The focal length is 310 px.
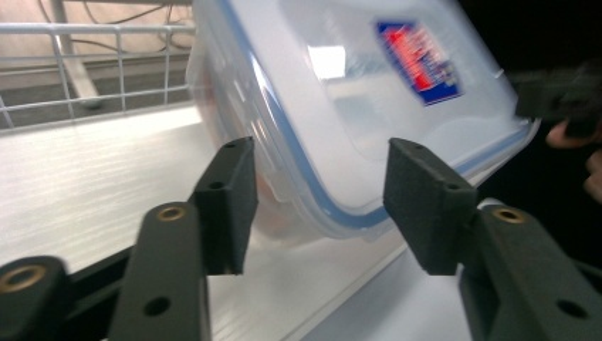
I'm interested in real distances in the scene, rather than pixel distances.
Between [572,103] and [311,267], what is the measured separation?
0.923 ft

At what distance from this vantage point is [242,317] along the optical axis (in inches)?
11.91

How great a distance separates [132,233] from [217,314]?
0.13m

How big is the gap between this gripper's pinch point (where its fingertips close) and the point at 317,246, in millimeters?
289

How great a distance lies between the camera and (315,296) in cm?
34.2

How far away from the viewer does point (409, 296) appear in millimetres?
400

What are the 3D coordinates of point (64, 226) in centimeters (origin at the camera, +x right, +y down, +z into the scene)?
(-24.3, 5.7, 31.4)

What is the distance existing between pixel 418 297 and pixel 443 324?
0.04 metres

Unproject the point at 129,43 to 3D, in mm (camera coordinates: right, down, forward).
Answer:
(-857, -637, 1531)

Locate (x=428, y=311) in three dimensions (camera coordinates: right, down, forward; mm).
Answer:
(163, 182, 394)

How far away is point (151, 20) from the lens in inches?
69.88

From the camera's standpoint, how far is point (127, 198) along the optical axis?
1.177ft

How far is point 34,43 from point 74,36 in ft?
0.58

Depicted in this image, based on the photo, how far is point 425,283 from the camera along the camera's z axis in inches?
16.63

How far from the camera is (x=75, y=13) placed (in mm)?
1591

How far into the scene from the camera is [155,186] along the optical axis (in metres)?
0.38

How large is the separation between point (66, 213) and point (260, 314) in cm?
23.1

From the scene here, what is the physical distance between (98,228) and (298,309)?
229mm

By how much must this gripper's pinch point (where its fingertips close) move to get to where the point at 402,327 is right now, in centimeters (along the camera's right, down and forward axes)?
(11.2, 18.7, 25.7)

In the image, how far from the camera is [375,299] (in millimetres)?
381
